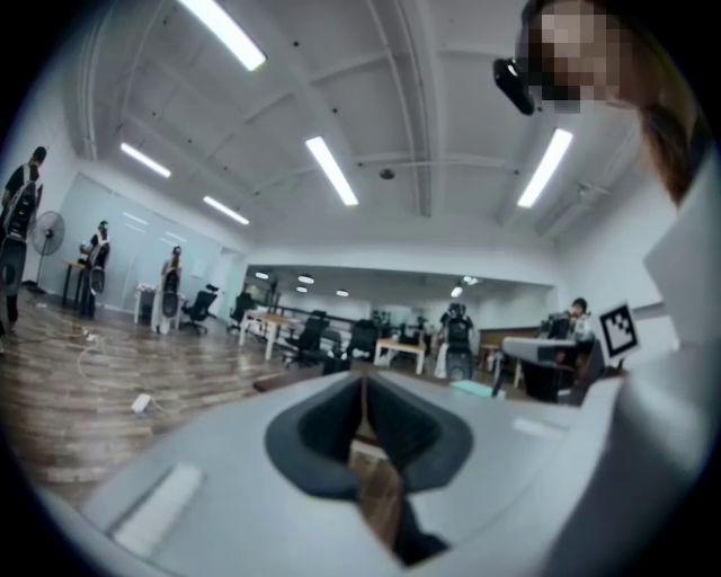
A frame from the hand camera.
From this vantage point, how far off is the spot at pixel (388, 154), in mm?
From the viewpoint of this photo, the spot at pixel (388, 154) is 2305 millimetres away.
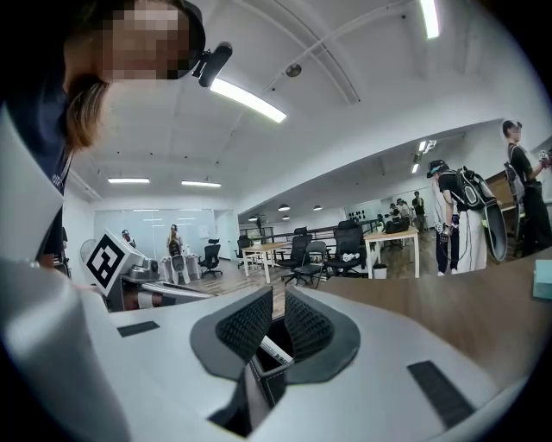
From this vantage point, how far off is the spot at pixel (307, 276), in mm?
From the viewpoint of this photo, the spot at pixel (307, 276) is 2572 millimetres away.
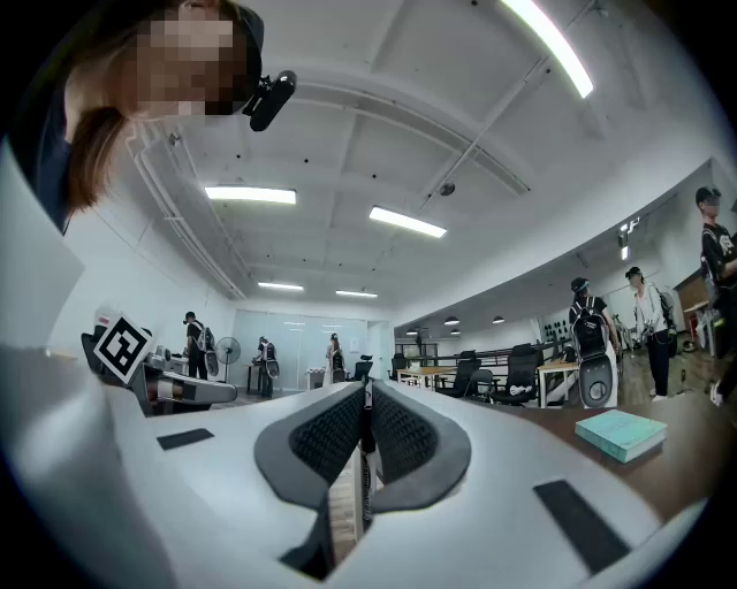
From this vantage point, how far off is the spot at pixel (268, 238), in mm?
From the viewpoint of this photo, the spot at pixel (268, 238) is 3796 millimetres away.
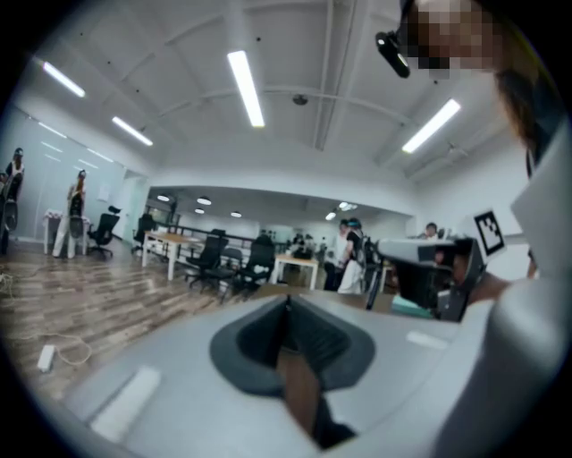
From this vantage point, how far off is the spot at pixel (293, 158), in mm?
From the viewpoint of this photo, the spot at pixel (293, 158) is 2969 millimetres away.
